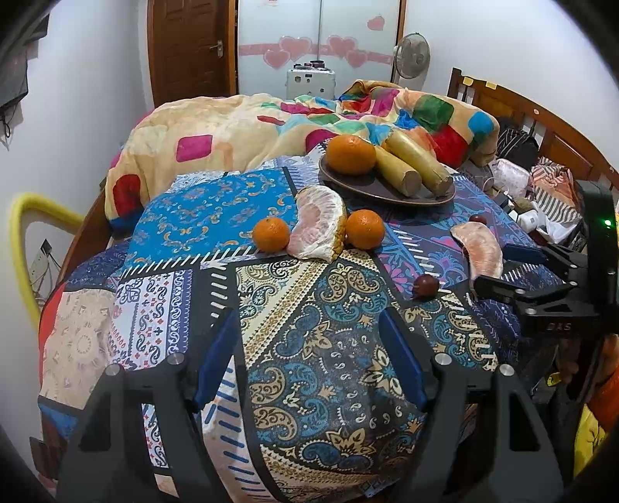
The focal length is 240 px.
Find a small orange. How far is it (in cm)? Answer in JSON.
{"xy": [364, 226], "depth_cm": 20.1}
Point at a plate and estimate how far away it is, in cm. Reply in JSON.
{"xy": [372, 185], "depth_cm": 29.3}
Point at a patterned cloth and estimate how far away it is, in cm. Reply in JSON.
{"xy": [235, 133], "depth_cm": 50.6}
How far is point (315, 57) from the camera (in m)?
1.55
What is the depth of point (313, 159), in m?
0.46
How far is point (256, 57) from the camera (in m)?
1.45
